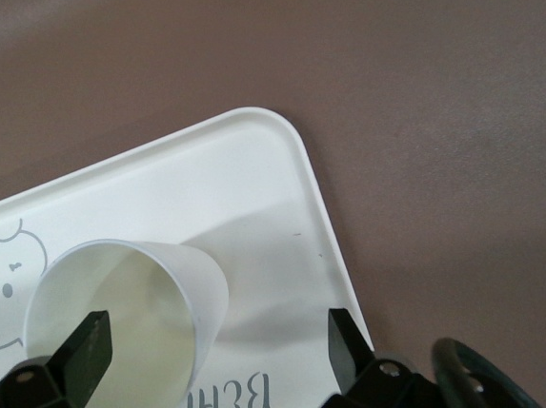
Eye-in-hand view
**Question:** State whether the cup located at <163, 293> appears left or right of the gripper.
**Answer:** I'm going with left.

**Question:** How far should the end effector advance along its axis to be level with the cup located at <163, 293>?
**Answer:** 5.4 centimetres along the approach axis.

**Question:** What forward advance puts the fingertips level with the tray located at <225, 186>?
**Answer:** Close to 6.4 centimetres.

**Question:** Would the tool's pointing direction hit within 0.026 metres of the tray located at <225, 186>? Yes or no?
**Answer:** no

